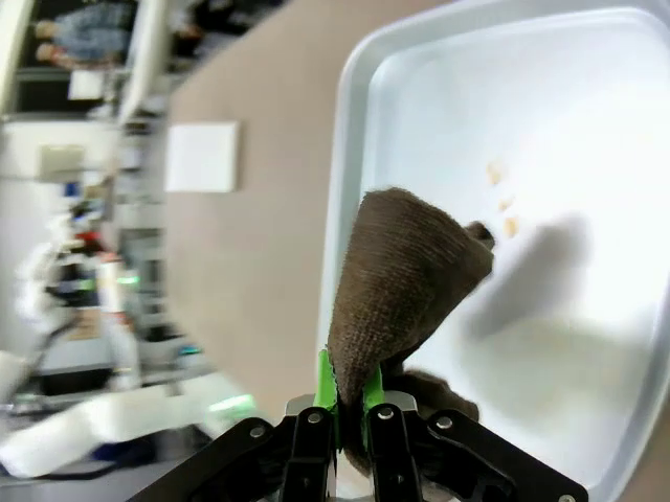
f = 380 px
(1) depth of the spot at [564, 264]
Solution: 21.6 cm
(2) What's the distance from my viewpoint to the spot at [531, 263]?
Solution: 23.5 cm
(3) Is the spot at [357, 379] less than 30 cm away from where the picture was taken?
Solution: yes
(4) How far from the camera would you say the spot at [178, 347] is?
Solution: 233.5 cm
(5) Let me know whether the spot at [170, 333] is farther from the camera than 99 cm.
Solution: yes
